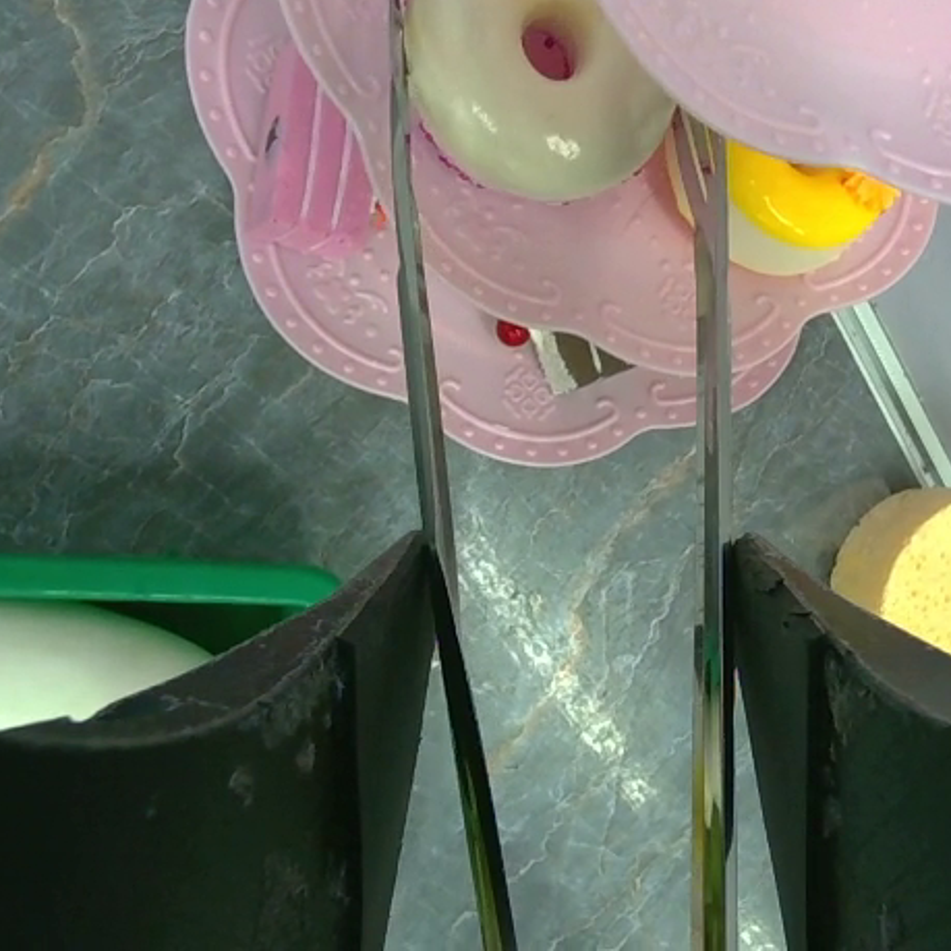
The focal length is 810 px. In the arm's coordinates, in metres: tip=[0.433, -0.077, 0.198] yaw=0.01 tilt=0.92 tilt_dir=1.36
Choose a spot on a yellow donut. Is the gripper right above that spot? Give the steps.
Yellow donut: pixel (807, 206)
Where the gripper would land: (454, 502)
Gap right in the image ≈ 0.078 m
Gap up in the image ≈ 0.085 m
Image right, in the arm's axes = (cos(yaw), sin(yaw)) = (cos(0.01), sin(0.01)) = (1.000, 0.010)
Image up, in the arm's axes = (-sin(yaw), cos(yaw)) = (-0.010, 1.000)
Move = gap right × image right + gap up × image up = 0.078 × (1.000, 0.010) + 0.085 × (-0.010, 1.000) = (0.077, 0.086) m
Target = tip + move = (0.433, -0.077) + (0.077, 0.086) = (0.510, 0.009) m
Length of the move = √(0.077² + 0.086²) = 0.115 m
Lined up (within 0.02 m)? 0.115 ≥ 0.02, so no
